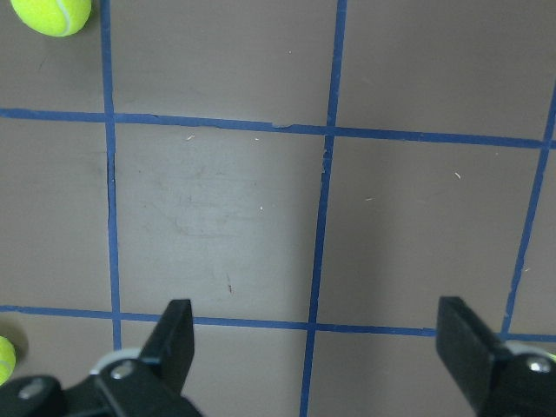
Estimate depth: pixel column 314, row 70. Answer in a sentence.

In camera coordinates, pixel column 314, row 70 has a depth of 0.421 metres.

Report the depth value at pixel column 390, row 210. Answer in a sentence.

From where the picture was taken, pixel column 390, row 210 is about 0.459 metres away.

Which of pixel column 182, row 400 and pixel column 115, row 165 is at the greater distance from the camera? Answer in a sentence.

Comparing how far pixel column 182, row 400 and pixel column 115, row 165 are from the camera, the farther is pixel column 115, row 165.

Of the two, pixel column 252, row 68 and pixel column 264, row 298, which one is farther back? Answer in a sentence.

Of pixel column 252, row 68 and pixel column 264, row 298, the more remote from the camera is pixel column 264, row 298.

How much distance separates the camera from pixel column 140, row 248? Answer in a sentence.

From where the picture was taken, pixel column 140, row 248 is about 0.468 metres away.

how far is pixel column 252, row 68 from pixel column 264, row 298 in real life
Answer in a sentence.

Taking depth into account, pixel column 264, row 298 and pixel column 252, row 68 are 0.261 metres apart.

